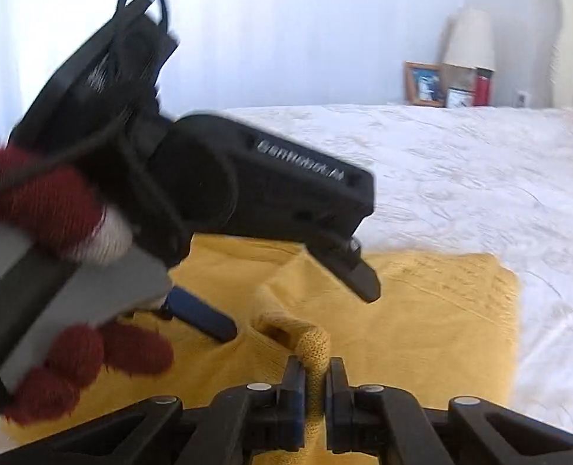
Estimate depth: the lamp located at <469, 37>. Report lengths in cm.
136.7 centimetres
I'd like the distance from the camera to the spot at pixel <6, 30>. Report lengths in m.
0.990 metres
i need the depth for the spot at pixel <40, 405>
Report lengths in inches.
4.2 inches
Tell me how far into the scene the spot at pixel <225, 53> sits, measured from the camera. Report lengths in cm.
128.6 centimetres
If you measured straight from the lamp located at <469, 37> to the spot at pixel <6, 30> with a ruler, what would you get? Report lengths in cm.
151.5 centimetres
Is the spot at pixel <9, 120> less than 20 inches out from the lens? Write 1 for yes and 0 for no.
0
